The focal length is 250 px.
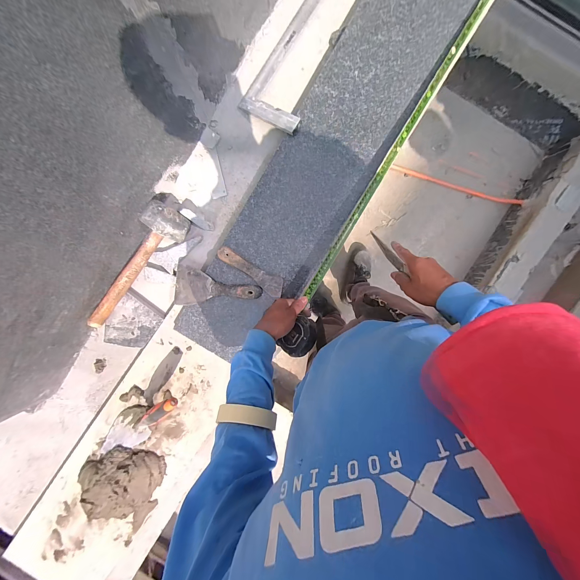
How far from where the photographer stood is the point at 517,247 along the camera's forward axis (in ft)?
3.650

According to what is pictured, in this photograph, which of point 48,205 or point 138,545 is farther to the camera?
point 138,545

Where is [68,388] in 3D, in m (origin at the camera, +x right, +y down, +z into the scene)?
(-0.576, 0.256, 0.652)

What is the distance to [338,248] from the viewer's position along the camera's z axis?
0.542 metres

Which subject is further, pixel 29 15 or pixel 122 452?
pixel 122 452

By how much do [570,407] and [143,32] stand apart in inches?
23.59

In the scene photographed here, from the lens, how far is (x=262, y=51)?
598 mm

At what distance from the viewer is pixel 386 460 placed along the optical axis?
17.5 cm

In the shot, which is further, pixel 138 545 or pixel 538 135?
pixel 538 135

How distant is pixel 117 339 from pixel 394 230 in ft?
4.198

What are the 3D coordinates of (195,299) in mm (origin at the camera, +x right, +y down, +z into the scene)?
(-218, 21, 580)

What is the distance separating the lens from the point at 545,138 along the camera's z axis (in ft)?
4.066

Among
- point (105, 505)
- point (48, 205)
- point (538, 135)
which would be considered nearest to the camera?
point (48, 205)

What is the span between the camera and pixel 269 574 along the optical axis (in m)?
0.157

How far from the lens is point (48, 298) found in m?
0.453

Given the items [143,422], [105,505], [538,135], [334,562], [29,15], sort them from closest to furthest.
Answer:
[334,562] → [29,15] → [143,422] → [105,505] → [538,135]

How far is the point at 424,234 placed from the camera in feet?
4.362

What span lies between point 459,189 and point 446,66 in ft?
2.878

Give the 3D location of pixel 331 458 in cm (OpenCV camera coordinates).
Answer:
(3.2, 13.1, 19.5)

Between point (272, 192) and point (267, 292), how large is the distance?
227 mm

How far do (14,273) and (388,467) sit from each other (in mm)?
557

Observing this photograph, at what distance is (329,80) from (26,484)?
4.217 ft

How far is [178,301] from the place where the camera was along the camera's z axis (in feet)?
1.920
